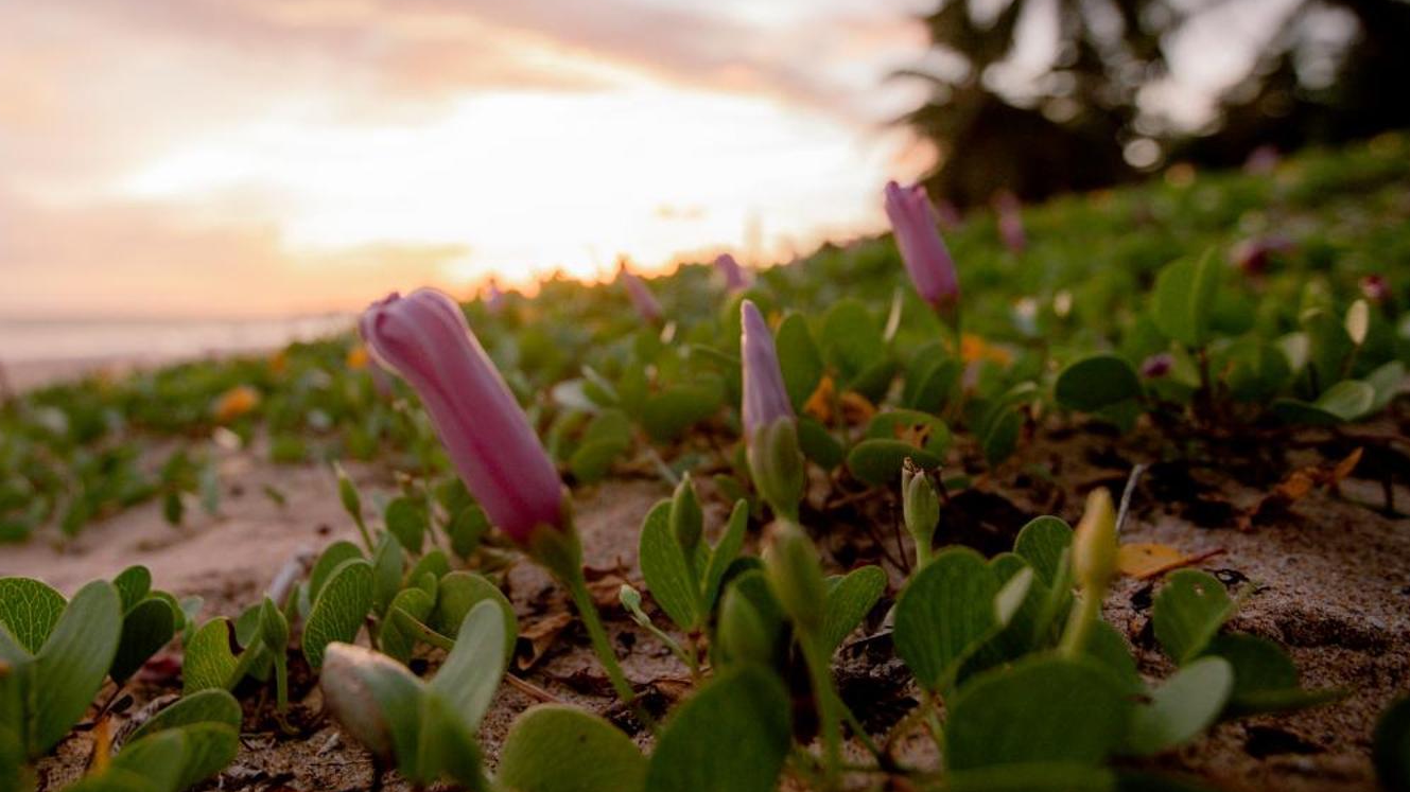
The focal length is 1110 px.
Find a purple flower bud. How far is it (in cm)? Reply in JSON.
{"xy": [469, 409], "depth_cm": 19.6}
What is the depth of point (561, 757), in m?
0.170
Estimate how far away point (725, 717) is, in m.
0.155
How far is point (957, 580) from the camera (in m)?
0.185
